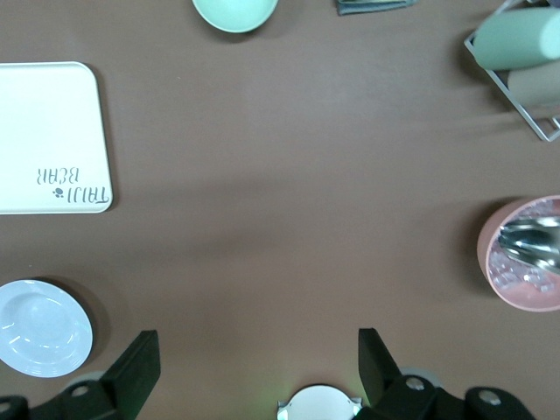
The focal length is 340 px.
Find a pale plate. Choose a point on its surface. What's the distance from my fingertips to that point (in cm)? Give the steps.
Where the fingertips would meet: at (259, 334), depth ≈ 16.4 cm
Pale plate: at (53, 152), depth ≈ 61.9 cm
Ahead = object depth - fingertip depth = 61.9 - 16.4 = 45.5 cm
Right of the fingertips ≈ -41.1 cm
Down from the fingertips ≈ -16.8 cm
Straight-line distance = √(ahead² + right² + down²) = √(45.5² + (-41.1)² + (-16.8)²) = 63.6 cm
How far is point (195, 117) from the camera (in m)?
0.60
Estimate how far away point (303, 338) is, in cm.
69.3
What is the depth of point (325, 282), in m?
0.66
